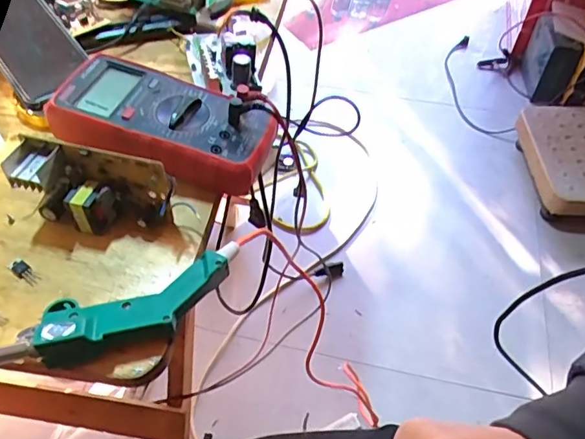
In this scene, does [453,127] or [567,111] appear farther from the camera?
[453,127]

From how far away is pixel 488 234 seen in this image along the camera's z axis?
1.107 metres

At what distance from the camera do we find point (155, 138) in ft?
1.327

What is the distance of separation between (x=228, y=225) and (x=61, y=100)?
0.667 metres

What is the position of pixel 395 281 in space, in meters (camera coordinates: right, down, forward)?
(0.209, 0.125, 1.028)

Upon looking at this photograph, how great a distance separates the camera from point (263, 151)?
1.377ft

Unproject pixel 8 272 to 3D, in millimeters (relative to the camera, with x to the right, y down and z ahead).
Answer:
(-209, 39, 376)

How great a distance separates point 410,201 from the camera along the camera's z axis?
1.148 m

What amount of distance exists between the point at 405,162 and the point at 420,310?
40.4cm

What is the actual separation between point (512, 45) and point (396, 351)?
0.964 metres

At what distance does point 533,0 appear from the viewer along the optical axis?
1.327m

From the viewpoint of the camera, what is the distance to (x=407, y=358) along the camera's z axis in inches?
36.22

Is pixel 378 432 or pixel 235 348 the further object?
pixel 235 348

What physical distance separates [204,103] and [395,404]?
65.6 centimetres

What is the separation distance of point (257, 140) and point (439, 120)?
3.300ft

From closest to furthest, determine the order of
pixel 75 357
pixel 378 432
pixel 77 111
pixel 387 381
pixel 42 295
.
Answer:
pixel 75 357
pixel 42 295
pixel 77 111
pixel 378 432
pixel 387 381

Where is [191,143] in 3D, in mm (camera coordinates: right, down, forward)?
(-81, -61, 410)

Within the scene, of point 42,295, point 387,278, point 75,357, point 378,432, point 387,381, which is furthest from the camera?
point 387,278

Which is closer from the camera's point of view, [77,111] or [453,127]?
[77,111]

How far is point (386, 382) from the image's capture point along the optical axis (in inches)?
35.35

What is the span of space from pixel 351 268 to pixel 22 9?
2.360 ft

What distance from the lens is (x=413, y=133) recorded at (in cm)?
127.7

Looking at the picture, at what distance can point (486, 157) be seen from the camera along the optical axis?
1.266m
